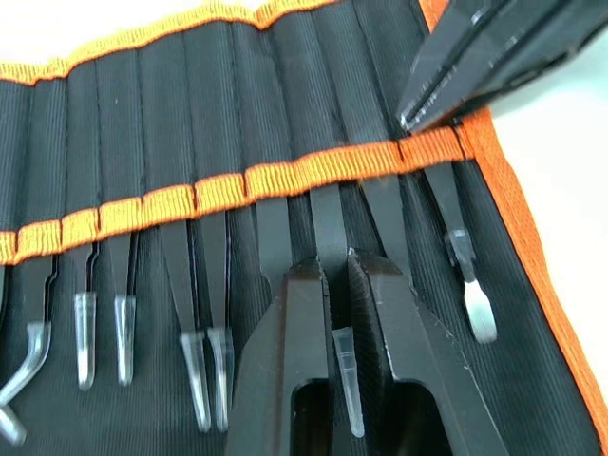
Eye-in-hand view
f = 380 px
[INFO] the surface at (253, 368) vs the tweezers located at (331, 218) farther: the tweezers located at (331, 218)
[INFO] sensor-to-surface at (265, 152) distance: 115 mm
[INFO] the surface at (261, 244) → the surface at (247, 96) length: 51 mm
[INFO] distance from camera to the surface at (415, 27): 122 mm
